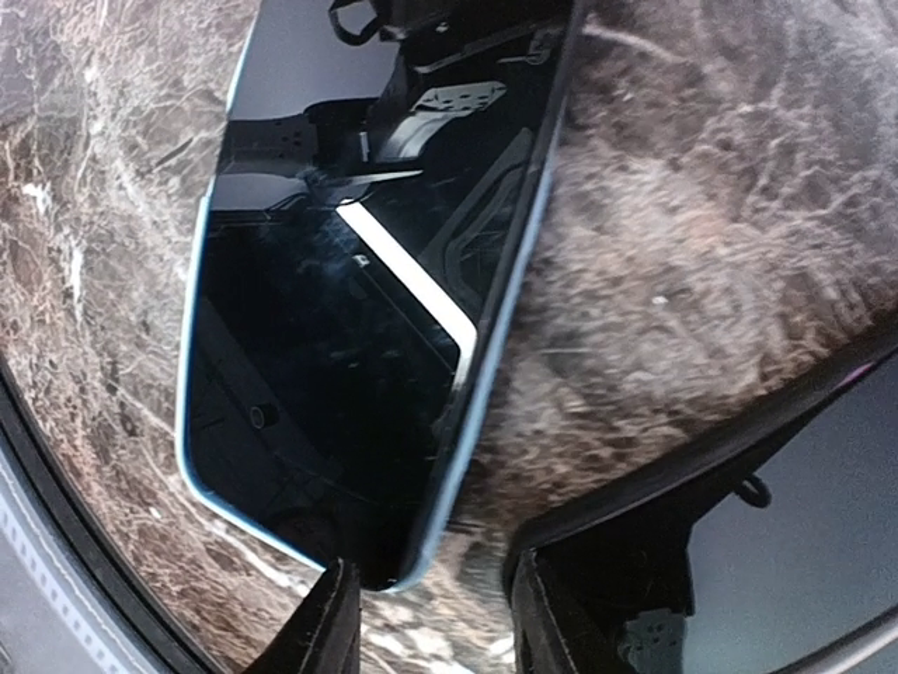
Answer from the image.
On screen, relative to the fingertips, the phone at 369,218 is higher.
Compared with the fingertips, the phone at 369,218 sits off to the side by 1.4 cm to the left.
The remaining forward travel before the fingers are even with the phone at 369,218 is 3.6 cm.
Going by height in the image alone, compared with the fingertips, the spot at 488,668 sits lower.
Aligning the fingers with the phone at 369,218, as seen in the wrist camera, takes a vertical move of 6.8 cm up.
